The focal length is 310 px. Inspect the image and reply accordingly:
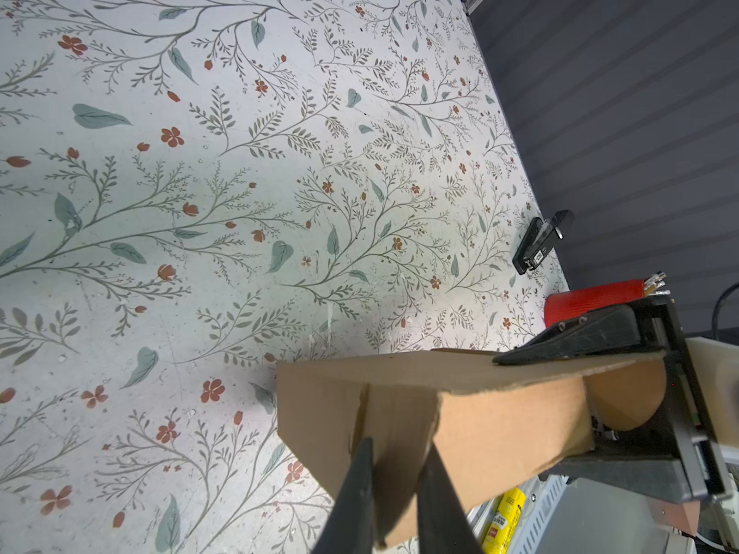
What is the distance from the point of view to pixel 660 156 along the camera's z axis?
0.513 meters

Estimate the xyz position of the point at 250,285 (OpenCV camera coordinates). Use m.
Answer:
(-0.104, 0.007, 0.285)

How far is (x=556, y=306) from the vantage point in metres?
0.543

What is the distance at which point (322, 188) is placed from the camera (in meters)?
0.345

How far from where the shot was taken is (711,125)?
0.455m

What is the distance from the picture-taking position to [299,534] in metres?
0.266

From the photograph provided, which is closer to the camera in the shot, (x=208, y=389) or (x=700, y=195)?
(x=208, y=389)

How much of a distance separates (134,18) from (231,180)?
0.465 feet

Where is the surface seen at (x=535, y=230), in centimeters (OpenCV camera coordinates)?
(32.6, -8.5, 58.4)

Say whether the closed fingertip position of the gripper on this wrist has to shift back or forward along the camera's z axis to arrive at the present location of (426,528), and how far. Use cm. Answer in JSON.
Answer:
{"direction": "back", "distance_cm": 2.8}

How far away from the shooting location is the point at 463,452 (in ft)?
0.374

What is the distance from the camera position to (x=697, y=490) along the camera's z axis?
0.451 ft

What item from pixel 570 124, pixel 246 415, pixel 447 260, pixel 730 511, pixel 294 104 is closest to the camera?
pixel 246 415

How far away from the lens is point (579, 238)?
653 mm

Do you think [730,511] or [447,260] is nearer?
[447,260]

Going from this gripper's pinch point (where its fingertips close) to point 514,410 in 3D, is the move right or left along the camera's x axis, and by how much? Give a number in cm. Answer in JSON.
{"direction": "right", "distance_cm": 5.6}

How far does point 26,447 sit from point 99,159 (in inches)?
7.11

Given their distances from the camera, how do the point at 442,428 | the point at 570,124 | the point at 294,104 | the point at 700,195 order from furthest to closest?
the point at 570,124
the point at 700,195
the point at 294,104
the point at 442,428

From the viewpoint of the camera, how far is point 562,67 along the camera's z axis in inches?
23.02

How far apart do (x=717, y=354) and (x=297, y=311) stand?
28.8 centimetres

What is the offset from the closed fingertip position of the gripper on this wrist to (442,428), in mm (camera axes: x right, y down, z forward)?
(18, 0, 15)

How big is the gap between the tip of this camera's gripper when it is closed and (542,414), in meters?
0.088

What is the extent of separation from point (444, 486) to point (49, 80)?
34.4cm

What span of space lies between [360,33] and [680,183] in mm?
586

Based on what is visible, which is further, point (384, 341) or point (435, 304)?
point (435, 304)

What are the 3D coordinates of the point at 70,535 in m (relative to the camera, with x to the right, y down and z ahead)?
(-0.178, 0.145, 0.201)

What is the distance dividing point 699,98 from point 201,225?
733mm
